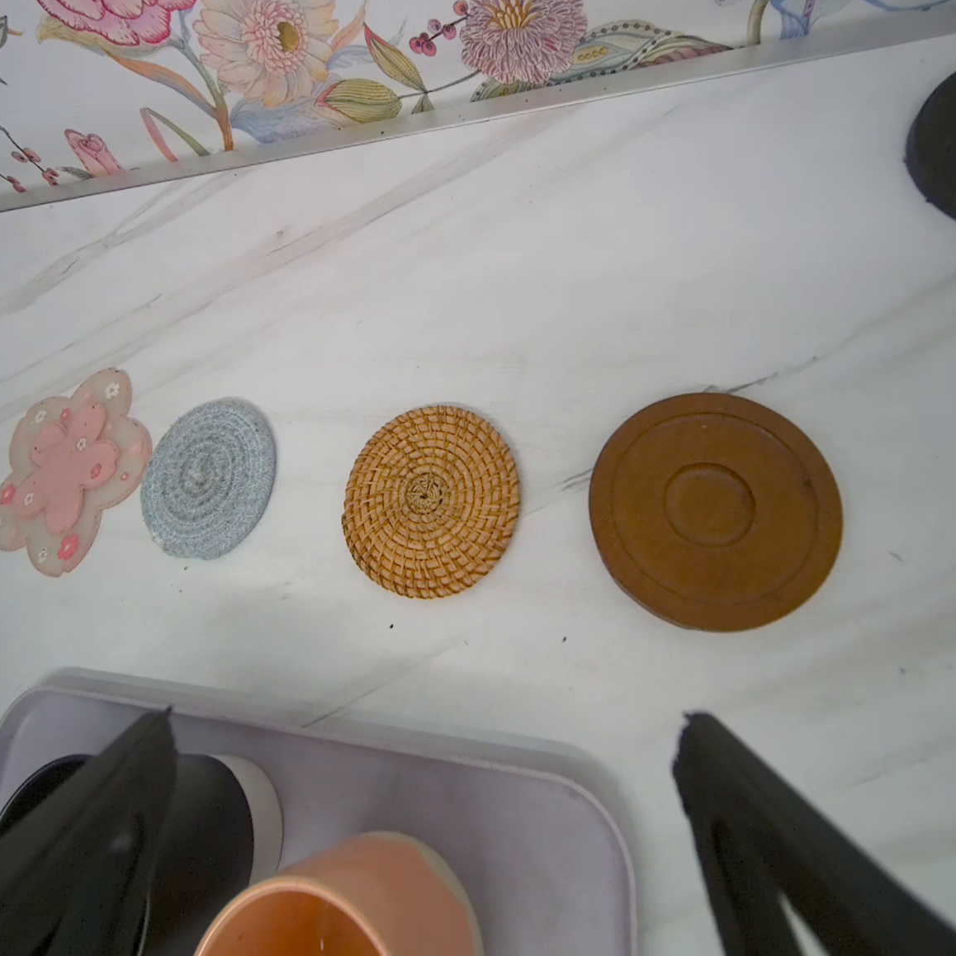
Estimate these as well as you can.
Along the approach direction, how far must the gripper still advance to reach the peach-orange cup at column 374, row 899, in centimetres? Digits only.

3.9

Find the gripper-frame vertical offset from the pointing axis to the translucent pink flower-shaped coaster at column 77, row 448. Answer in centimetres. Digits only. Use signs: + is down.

11.2

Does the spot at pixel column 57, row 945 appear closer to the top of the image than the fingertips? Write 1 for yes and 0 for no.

0

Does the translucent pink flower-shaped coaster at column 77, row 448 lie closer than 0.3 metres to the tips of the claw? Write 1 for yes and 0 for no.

0

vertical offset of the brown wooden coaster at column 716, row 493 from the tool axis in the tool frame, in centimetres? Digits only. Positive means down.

5.4

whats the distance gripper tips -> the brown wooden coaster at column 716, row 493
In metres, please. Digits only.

0.225

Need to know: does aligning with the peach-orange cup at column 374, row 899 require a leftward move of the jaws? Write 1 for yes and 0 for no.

1

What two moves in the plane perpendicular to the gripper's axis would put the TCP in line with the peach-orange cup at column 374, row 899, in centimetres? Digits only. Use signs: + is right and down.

(-1.8, 12.3)

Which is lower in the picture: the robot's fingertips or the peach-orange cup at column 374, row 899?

the peach-orange cup at column 374, row 899

